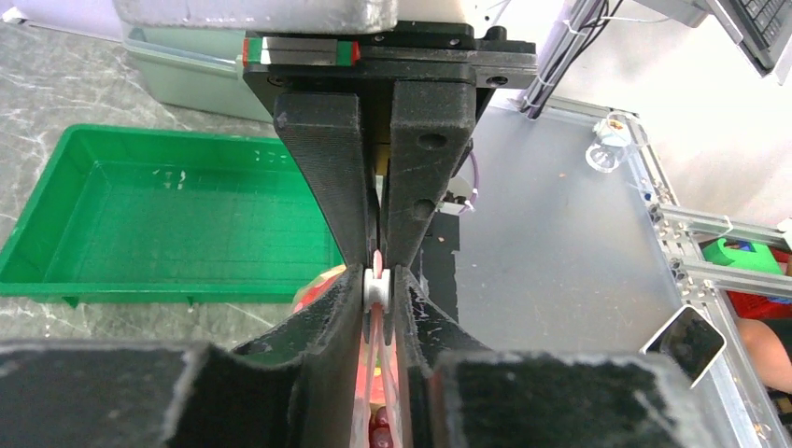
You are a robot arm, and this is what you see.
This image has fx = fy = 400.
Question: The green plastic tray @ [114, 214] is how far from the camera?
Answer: 21 in

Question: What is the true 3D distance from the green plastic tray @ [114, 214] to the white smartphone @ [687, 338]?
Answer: 33 in

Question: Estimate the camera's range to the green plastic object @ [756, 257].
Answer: 29 in

